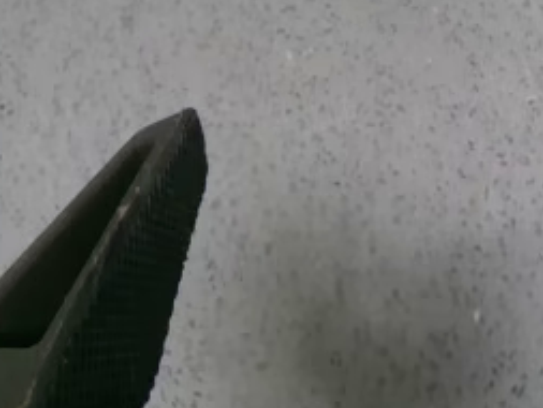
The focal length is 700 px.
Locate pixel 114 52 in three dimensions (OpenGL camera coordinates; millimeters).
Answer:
(-88, 88, -421)

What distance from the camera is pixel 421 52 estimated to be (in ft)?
1.222

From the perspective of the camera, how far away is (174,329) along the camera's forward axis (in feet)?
1.100

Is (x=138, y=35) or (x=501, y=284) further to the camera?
(x=138, y=35)

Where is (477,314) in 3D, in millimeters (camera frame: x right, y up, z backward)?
(93, -50, -303)

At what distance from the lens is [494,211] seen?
0.322 metres

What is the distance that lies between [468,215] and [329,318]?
82mm

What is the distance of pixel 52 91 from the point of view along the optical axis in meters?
0.418

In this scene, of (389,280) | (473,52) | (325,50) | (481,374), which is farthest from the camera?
(325,50)

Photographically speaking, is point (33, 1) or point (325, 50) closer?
point (325, 50)

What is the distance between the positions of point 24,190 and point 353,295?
0.185m

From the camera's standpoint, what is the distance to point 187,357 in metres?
0.328

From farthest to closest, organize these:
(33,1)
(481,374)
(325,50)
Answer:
(33,1)
(325,50)
(481,374)

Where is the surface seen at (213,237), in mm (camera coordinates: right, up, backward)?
(-26, -16, -352)

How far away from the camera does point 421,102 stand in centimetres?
35.8

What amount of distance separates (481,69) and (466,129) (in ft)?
0.129

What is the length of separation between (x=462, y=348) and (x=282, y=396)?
0.081 m

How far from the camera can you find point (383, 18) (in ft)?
1.278

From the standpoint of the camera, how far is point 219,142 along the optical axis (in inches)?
14.80

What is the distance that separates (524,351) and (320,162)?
0.449 feet

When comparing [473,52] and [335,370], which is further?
[473,52]

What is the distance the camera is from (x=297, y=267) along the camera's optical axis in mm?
334

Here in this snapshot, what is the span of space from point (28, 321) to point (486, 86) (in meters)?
0.310
